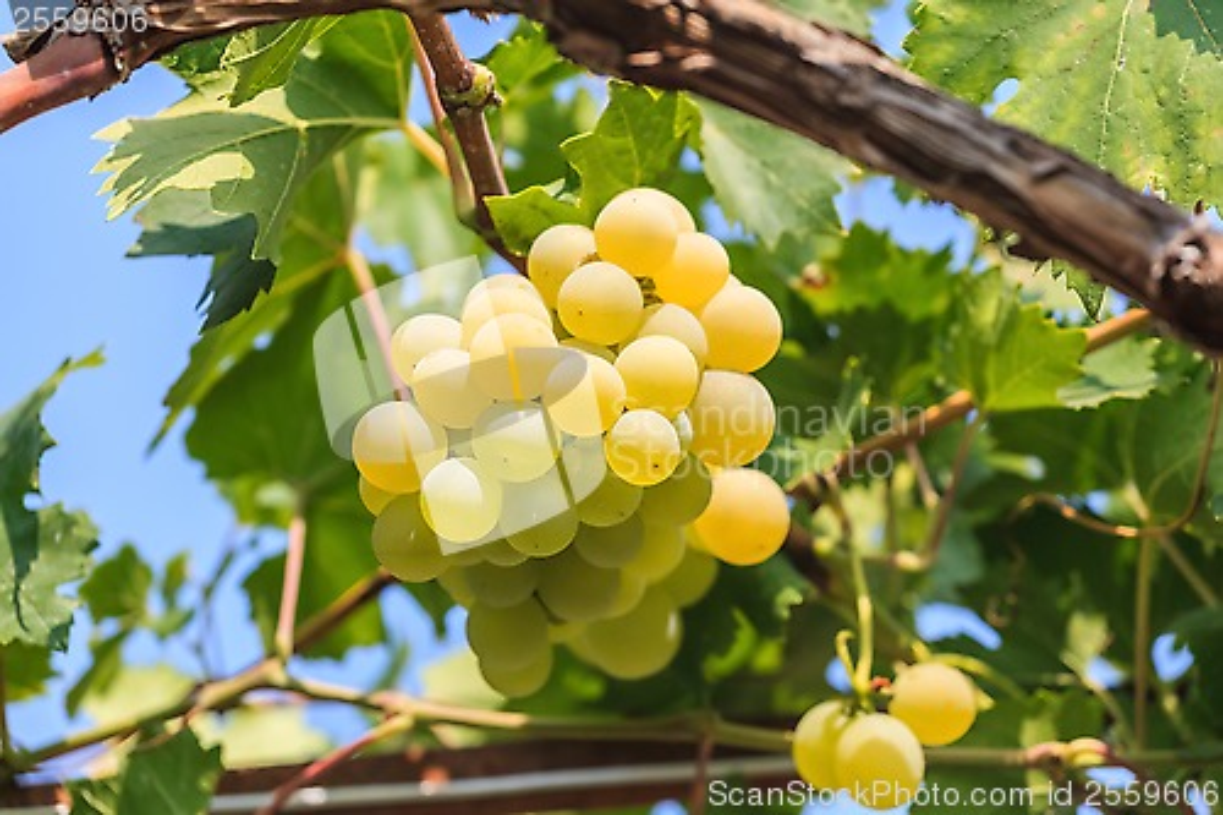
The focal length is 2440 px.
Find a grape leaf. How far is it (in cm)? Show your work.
Position in the image: (270, 130)
Edge pixels: (111, 206), (409, 62)
Size in the image = √((409 - 111)² + (206 - 62)²) = 331 px
True size ≈ 6.7 cm
Distance = focal length · true size / size in the image = 2440 · 6.7 / 331 = 49.4 cm
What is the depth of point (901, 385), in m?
0.603
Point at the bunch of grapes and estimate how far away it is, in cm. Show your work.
Position in the image: (583, 444)
Edge pixels: (480, 664), (690, 219)
Size in the image = √((690 - 480)² + (664 - 219)²) = 492 px
True size ≈ 8.9 cm
Distance = focal length · true size / size in the image = 2440 · 8.9 / 492 = 44.1 cm
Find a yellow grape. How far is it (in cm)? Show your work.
Position in the image: (744, 517)
Edge pixels: (727, 561), (759, 471)
Size in the image = √((759 - 727)² + (561 - 471)²) = 96 px
True size ≈ 1.9 cm
Distance = focal length · true size / size in the image = 2440 · 1.9 / 96 = 48.3 cm
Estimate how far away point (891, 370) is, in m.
0.604
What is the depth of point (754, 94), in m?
0.350
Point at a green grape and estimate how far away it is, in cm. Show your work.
Position in the image: (637, 640)
Edge pixels: (595, 659), (678, 617)
Size in the image = √((678 - 595)² + (659 - 617)²) = 93 px
True size ≈ 1.9 cm
Distance = focal length · true size / size in the image = 2440 · 1.9 / 93 = 49.8 cm
